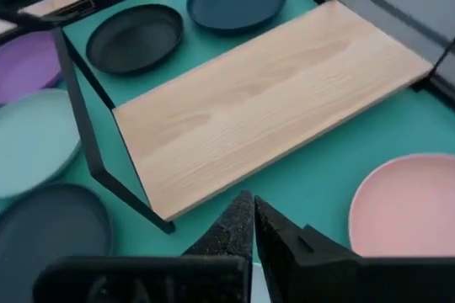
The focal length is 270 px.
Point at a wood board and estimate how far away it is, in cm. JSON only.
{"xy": [212, 125], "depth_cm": 36.6}
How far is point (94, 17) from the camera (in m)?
0.587
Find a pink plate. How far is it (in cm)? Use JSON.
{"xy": [420, 210], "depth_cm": 30.6}
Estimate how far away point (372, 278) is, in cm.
3.5
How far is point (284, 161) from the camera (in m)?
0.364
